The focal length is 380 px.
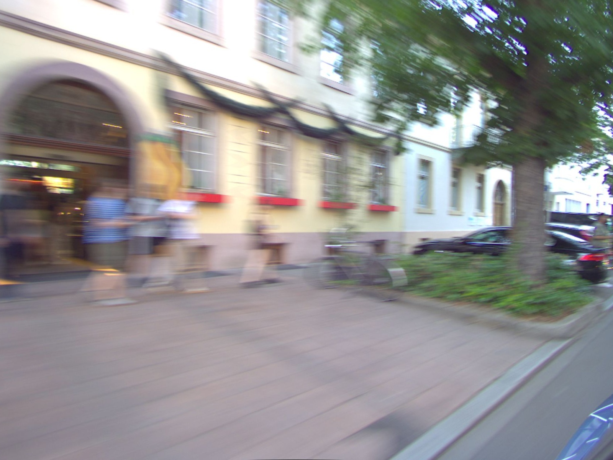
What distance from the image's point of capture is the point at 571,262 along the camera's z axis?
689cm

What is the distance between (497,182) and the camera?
20961mm

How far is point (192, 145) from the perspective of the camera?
340 inches

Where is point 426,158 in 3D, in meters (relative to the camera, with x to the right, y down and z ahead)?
(4.89, -2.83, 15.69)

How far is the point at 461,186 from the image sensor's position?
17483 millimetres

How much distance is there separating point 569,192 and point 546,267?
3081 centimetres

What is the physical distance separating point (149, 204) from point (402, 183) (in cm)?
1011

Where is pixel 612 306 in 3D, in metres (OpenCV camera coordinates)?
(5.62, 1.36, 7.16)

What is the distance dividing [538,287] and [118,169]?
856 cm

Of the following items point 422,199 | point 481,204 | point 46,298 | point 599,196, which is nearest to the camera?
point 46,298

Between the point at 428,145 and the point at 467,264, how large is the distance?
937cm

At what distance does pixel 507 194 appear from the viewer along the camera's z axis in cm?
2252

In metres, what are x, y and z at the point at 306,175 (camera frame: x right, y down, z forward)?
(-0.02, -1.51, 10.90)

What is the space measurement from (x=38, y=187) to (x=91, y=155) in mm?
5979

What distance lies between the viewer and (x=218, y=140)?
8884mm

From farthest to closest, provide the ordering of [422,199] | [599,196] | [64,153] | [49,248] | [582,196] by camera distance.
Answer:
[599,196], [582,196], [422,199], [49,248], [64,153]

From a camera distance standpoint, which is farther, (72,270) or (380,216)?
(380,216)

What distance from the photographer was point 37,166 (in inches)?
517

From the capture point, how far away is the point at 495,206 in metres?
20.8

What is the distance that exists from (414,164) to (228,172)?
8.55 metres

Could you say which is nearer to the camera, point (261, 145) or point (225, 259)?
point (225, 259)

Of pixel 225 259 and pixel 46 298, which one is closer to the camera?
pixel 46 298

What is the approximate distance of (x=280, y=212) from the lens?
10286 mm
